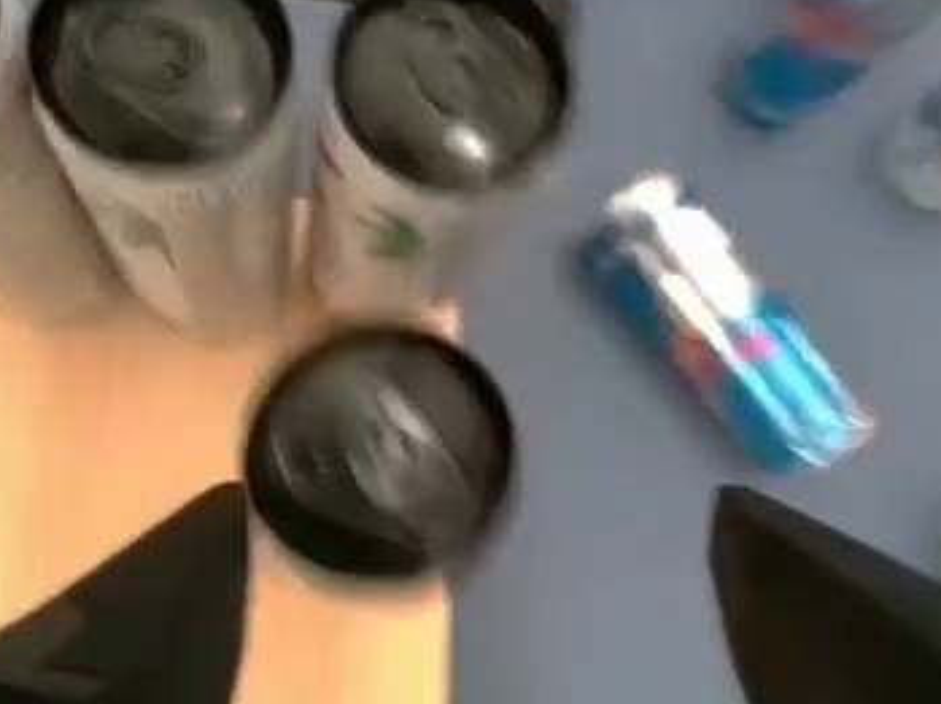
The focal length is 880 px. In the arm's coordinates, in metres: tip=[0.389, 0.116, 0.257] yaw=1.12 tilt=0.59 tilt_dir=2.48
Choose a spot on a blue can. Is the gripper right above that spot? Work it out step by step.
Blue can: pixel (664, 276)
Where the gripper would land: (440, 536)
Offset right in the image: about 0.119 m
Offset up in the image: about 0.110 m
Image right, in the arm's axes = (cos(yaw), sin(yaw)) = (cos(1.12), sin(1.12)) = (0.436, 0.900)
Image up, in the arm's axes = (-sin(yaw), cos(yaw)) = (-0.900, 0.436)
Move = offset right * image right + offset up * image up = 0.119 * (0.436, 0.900) + 0.110 * (-0.900, 0.436) = (-0.047, 0.155) m
Target = tip + move = (0.389, 0.116) + (-0.047, 0.155) = (0.342, 0.271) m
Length of the move = sqrt((-0.047)^2 + 0.155^2) = 0.162 m
Lined up (within 0.02 m)? 0.162 >= 0.02, so no
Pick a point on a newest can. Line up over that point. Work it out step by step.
Newest can: pixel (443, 125)
Where the gripper would land: (440, 536)
Offset right in the image: about 0.002 m
Offset up in the image: about 0.082 m
Image right, in the arm's axes = (cos(yaw), sin(yaw)) = (cos(1.12), sin(1.12)) = (0.436, 0.900)
Image up, in the arm's axes = (-sin(yaw), cos(yaw)) = (-0.900, 0.436)
Move = offset right * image right + offset up * image up = 0.002 * (0.436, 0.900) + 0.082 * (-0.900, 0.436) = (-0.073, 0.038) m
Target = tip + move = (0.389, 0.116) + (-0.073, 0.038) = (0.316, 0.154) m
Length of the move = sqrt((-0.073)^2 + 0.038^2) = 0.082 m
Already lined up (within 0.02 m)? 0.082 >= 0.02, so no
